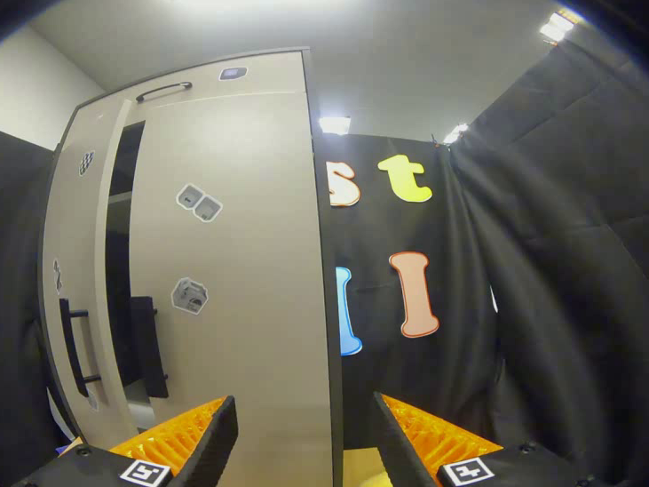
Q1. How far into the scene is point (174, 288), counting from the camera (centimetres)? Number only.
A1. 29

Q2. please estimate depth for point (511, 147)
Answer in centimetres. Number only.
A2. 76

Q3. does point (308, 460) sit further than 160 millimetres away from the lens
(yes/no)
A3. Yes.

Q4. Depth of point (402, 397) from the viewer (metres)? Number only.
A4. 0.80

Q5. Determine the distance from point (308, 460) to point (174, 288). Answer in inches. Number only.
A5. 13

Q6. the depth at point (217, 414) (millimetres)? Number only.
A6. 108

